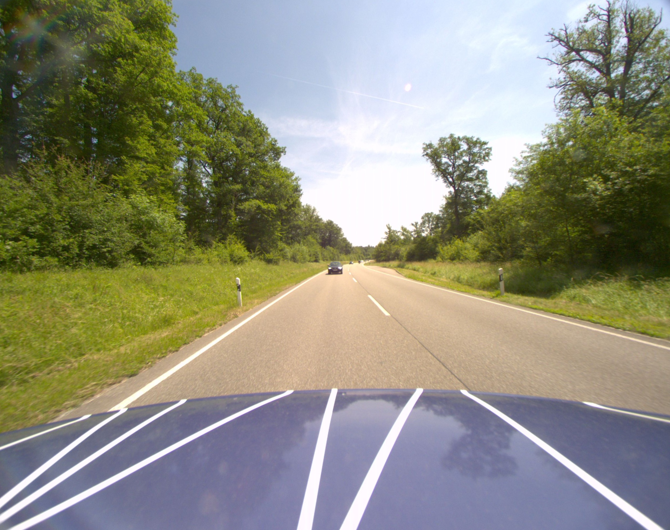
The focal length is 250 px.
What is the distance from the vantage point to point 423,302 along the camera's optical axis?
369 inches

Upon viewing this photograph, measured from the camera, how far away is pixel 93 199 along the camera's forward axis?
10.4 meters

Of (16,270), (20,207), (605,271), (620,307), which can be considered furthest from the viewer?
(605,271)

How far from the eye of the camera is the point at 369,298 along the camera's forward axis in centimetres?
1069

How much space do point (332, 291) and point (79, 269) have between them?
10818mm

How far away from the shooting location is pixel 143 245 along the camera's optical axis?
13.4 m

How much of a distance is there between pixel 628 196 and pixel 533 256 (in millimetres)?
8511

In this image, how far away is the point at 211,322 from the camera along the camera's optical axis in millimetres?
7353

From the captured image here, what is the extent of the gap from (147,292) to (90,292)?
6.09 ft

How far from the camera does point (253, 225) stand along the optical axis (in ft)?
121

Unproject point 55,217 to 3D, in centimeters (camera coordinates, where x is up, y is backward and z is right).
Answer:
(181, -965, -1072)

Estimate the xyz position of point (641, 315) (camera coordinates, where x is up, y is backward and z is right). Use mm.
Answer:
(-1302, -6473, 7843)

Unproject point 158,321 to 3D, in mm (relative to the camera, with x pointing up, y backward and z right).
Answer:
(-1505, -6691, -4676)

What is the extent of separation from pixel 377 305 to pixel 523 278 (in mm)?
9512

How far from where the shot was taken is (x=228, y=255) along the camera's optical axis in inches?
947

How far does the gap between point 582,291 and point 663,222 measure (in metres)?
4.13

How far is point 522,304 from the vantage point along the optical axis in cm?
824

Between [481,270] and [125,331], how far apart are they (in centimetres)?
1986

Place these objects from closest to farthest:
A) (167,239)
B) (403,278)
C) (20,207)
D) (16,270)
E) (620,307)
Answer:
(620,307) → (16,270) → (20,207) → (167,239) → (403,278)

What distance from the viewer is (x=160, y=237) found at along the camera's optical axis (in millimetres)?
14020

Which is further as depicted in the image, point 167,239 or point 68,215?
point 167,239

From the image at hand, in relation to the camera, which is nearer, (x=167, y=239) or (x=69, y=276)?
(x=69, y=276)

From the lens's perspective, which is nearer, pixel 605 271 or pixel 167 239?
pixel 605 271
